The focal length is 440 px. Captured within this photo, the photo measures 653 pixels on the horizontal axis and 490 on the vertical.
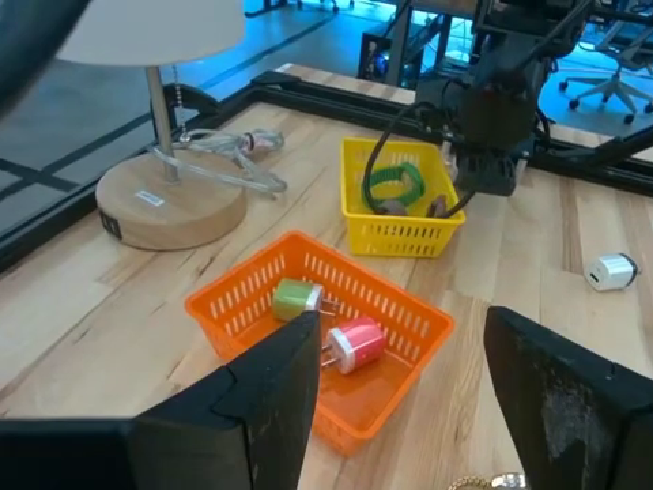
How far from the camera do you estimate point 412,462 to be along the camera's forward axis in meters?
0.280

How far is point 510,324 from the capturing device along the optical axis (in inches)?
3.56

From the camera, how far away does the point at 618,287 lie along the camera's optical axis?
405 millimetres

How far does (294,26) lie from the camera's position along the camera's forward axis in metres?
3.923

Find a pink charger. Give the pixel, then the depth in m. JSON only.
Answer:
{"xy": [355, 345], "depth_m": 0.314}

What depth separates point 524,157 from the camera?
578 mm

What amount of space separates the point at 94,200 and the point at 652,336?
551 mm

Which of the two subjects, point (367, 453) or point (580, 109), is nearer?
point (367, 453)

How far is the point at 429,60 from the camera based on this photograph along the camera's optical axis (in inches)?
107.68

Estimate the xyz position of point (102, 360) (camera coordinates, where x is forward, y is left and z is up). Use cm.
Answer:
(33.4, 16.1, -8.3)

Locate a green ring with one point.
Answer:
[393, 184]

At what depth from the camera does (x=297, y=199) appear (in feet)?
1.667

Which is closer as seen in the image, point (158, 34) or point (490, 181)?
point (158, 34)

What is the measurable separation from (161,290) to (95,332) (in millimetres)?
59

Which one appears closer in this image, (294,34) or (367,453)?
(367,453)

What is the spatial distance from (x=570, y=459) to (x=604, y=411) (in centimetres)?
1.4

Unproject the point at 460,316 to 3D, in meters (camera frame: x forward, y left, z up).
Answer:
(0.379, -0.119, -0.063)

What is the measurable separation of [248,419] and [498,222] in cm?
48.4

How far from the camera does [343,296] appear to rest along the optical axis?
0.355 m
